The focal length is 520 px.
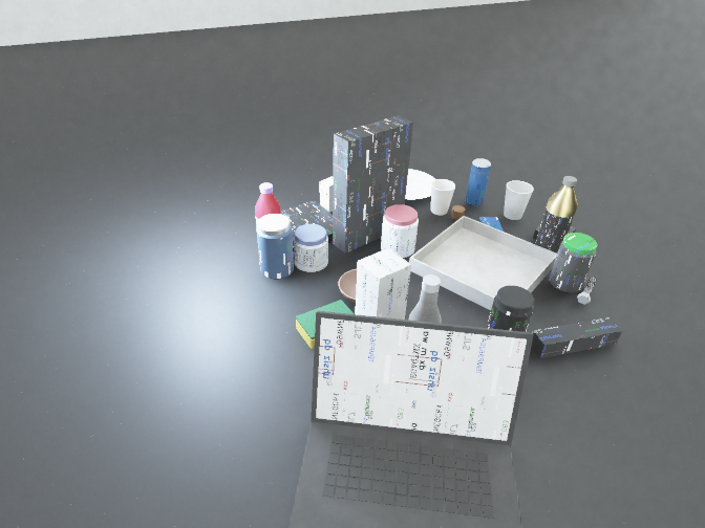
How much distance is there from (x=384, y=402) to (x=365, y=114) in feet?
4.901

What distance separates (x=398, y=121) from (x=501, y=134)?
880mm

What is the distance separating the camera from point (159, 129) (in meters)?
1.935

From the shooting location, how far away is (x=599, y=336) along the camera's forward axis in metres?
1.074

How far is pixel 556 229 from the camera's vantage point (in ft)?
4.238

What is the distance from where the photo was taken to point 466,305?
1193mm

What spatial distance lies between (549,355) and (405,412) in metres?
0.369

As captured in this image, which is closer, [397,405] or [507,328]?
[397,405]

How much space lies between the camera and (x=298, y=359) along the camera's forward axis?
3.424 ft

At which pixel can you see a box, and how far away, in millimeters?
[368, 178], 1256 millimeters

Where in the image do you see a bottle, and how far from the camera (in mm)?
[558, 216], 1270 mm

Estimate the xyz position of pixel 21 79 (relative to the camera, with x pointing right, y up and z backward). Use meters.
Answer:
(-1.500, 0.840, -2.336)

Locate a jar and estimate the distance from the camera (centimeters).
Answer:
(400, 229), 127.0 centimeters

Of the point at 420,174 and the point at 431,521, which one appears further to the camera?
the point at 420,174

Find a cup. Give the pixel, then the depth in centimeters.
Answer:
(441, 196), 146.0 centimeters

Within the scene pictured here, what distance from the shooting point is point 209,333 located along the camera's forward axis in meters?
1.094

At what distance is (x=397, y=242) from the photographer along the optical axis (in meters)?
1.294

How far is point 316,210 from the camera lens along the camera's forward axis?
1.455 meters

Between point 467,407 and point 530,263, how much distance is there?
577 millimetres

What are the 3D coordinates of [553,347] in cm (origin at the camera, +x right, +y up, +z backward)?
(40.9, -16.9, -105.5)

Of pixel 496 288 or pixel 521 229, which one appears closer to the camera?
pixel 496 288
